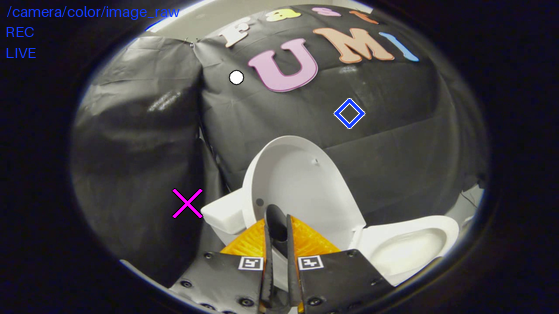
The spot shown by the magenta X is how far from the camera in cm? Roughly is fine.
41 centimeters
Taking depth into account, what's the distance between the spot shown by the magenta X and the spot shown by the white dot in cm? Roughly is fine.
70 centimeters
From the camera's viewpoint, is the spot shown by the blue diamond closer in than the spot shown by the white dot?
Yes
